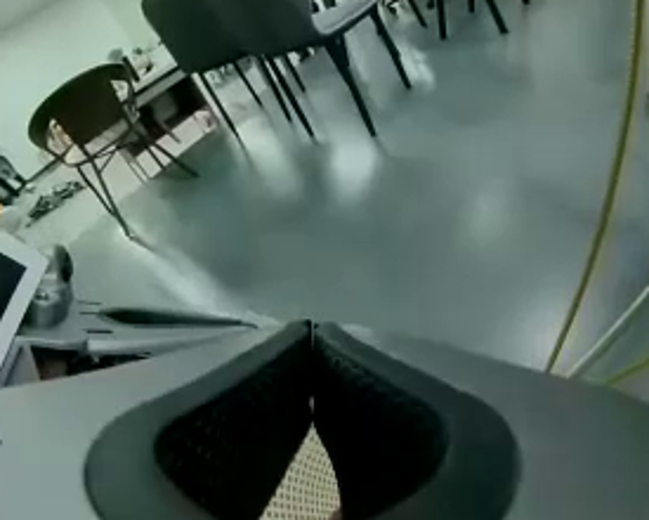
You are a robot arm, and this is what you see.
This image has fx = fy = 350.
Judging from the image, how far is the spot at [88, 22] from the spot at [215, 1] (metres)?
I get 5.662 metres.

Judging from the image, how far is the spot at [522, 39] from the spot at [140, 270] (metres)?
I get 1.983 metres.

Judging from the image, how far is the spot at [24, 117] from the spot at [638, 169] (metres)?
I get 7.062 metres.

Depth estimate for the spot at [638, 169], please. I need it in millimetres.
About 705 millimetres from the camera.

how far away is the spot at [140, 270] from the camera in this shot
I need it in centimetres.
139.8 centimetres from the camera.

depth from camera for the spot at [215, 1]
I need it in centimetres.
That's 96.8 centimetres.

